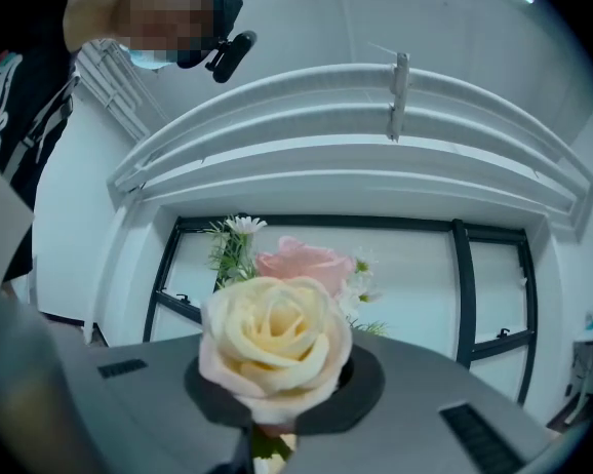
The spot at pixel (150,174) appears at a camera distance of 109cm.
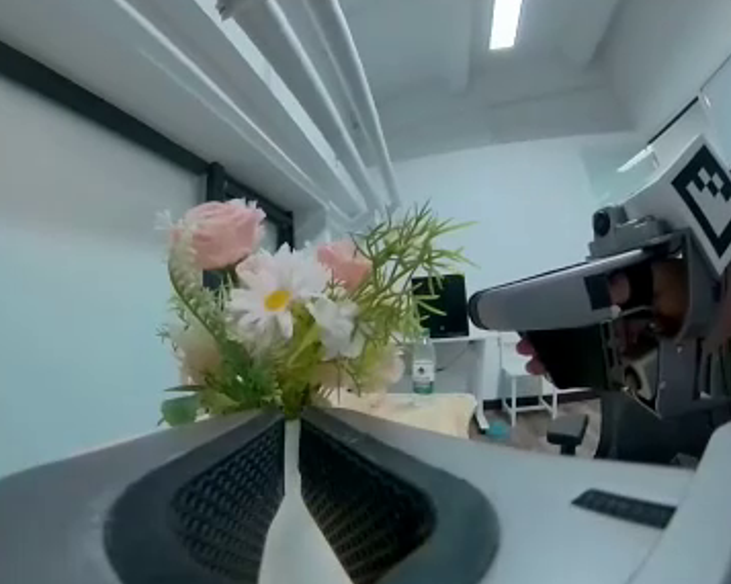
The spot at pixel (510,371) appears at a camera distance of 263cm.
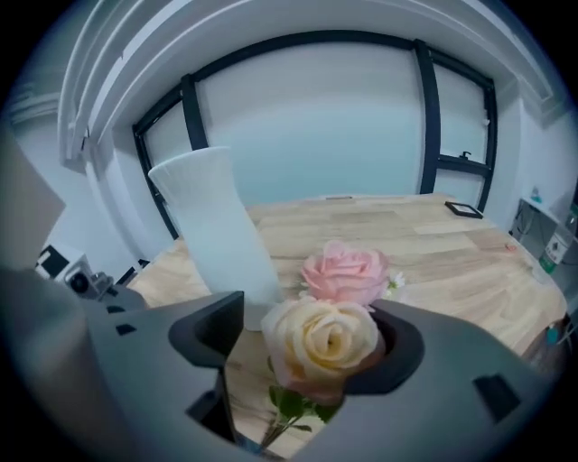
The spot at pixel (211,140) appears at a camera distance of 89cm.
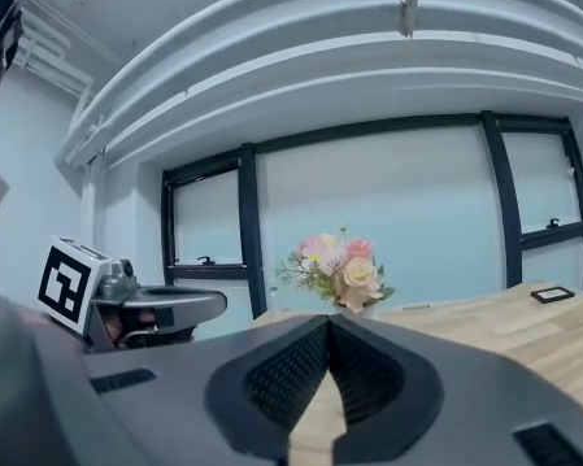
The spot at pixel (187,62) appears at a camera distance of 79cm.
